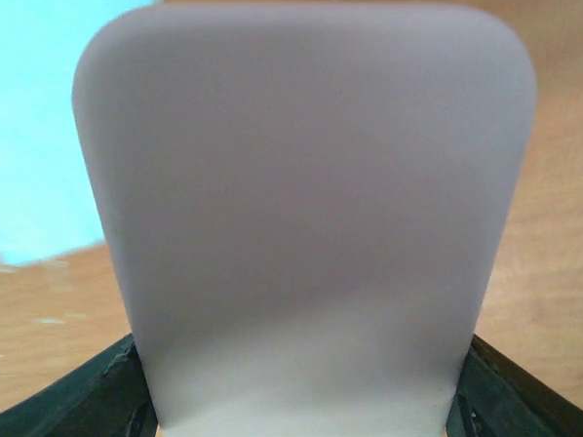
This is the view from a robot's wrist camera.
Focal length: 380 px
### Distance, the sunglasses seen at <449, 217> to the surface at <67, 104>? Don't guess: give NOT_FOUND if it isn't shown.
NOT_FOUND

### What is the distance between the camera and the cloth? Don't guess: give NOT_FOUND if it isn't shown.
0.174 meters

